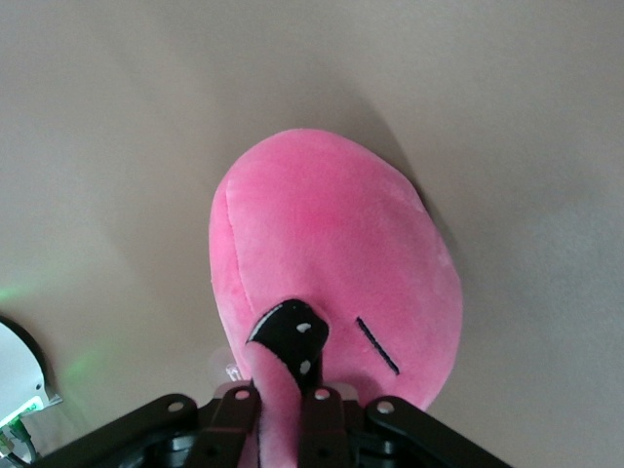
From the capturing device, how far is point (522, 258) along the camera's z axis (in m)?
0.26

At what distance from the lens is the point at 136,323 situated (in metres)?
0.43

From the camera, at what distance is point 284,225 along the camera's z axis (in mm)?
164

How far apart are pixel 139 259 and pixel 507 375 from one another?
35.6 cm

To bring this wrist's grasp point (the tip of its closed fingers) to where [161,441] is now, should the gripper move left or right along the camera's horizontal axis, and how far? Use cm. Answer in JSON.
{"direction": "left", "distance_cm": 3.2}

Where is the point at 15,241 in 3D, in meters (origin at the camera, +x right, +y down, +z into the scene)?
(-0.349, 0.004, 0.436)

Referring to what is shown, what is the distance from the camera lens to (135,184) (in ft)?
1.13

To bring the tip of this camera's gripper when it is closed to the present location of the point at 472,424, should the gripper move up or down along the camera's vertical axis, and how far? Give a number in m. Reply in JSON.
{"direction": "down", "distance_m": 0.105}

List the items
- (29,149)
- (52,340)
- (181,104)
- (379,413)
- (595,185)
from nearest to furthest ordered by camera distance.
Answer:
(379,413) → (595,185) → (181,104) → (29,149) → (52,340)

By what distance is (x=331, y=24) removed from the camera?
0.791 feet

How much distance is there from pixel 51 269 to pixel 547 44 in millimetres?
513

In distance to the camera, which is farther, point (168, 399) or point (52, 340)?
point (52, 340)

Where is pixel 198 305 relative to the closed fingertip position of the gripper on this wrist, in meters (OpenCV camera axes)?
(-0.108, 0.006, 0.219)

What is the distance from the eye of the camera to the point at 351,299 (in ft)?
0.52

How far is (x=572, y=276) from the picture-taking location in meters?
0.26

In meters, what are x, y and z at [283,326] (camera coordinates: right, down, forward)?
(-0.011, 0.031, 0.135)

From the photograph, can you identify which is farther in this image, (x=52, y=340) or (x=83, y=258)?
(x=52, y=340)

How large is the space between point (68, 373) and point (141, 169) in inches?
14.28

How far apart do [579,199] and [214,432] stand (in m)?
0.25

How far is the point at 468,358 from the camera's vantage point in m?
0.31

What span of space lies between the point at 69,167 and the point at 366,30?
0.994 ft

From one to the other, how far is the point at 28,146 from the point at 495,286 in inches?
17.40

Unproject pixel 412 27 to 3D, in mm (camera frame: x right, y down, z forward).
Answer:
(59, -128, 228)

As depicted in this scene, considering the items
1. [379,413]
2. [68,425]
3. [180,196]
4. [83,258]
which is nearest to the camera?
[379,413]

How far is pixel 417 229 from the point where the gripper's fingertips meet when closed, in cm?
10.0

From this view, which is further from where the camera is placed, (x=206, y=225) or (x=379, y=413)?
(x=206, y=225)

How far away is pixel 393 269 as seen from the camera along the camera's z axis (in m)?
0.17
